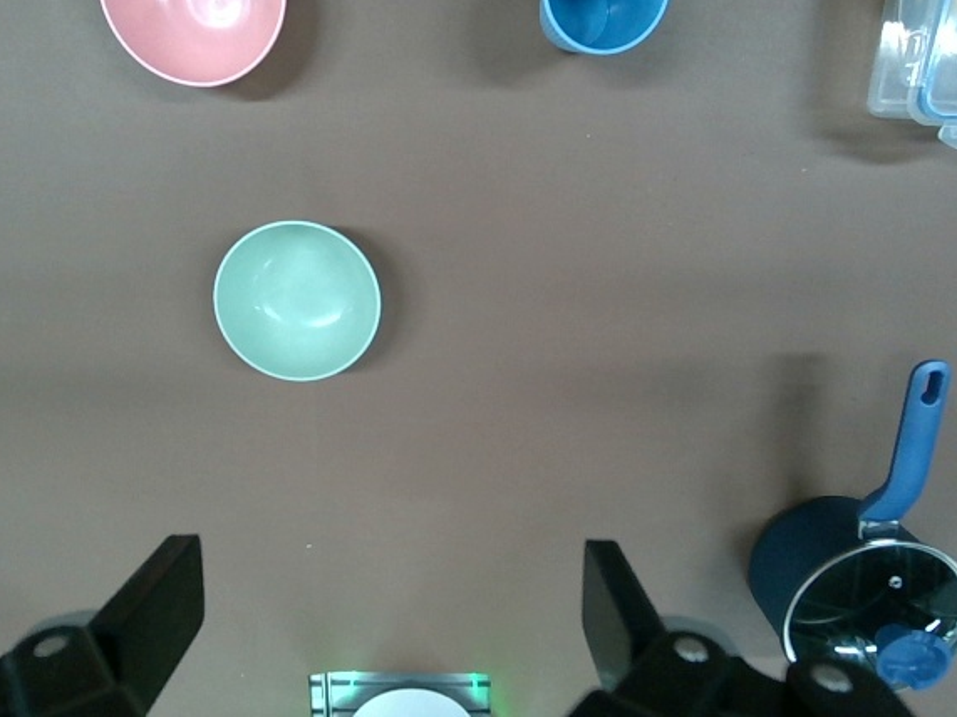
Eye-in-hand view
Prompt: In the real world, how wide is the green bowl? Roughly is fine.
Response: The green bowl: about 14 cm.

Prompt: Camera-to-green bowl range? Roughly is fine.
Response: Around 59 cm.

